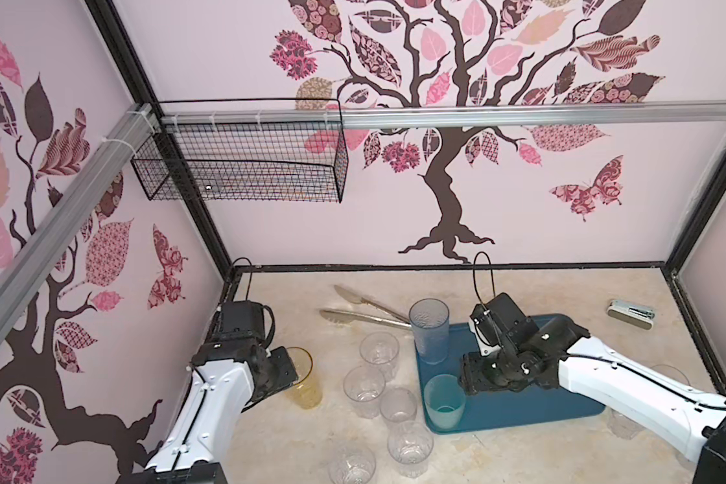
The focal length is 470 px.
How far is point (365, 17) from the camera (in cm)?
81.5
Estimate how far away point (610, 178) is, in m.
1.10
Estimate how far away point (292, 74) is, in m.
0.89
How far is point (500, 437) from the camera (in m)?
0.94
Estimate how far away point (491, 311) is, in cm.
66.2
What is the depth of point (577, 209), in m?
1.17
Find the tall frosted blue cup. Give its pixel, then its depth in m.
(430, 317), 1.012 m
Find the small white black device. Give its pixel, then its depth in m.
(642, 317), 1.107 m
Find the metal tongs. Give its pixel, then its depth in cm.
(371, 311), 113.7 cm
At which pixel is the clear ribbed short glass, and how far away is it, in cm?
(352, 468), 88.6 cm
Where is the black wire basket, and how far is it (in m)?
(297, 162), 0.822 m
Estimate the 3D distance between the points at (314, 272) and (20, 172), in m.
0.66
